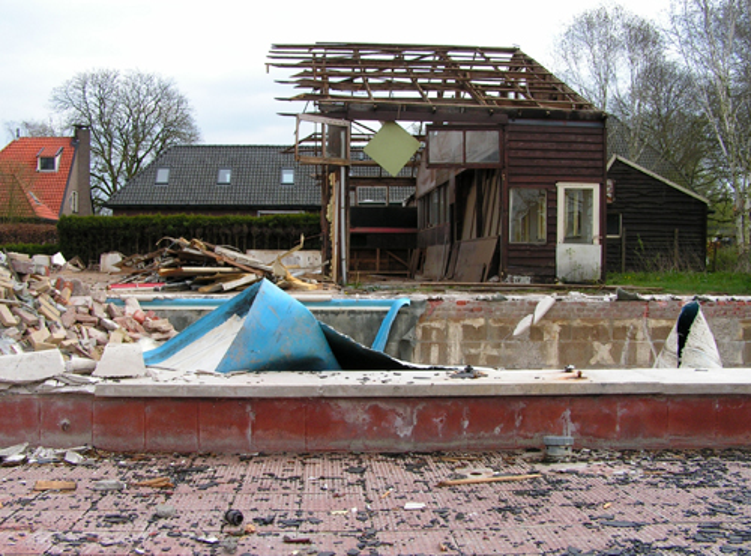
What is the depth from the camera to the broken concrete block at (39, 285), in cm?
715.6
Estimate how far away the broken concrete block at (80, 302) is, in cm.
731.6
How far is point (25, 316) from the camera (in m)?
6.111
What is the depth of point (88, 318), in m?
7.016
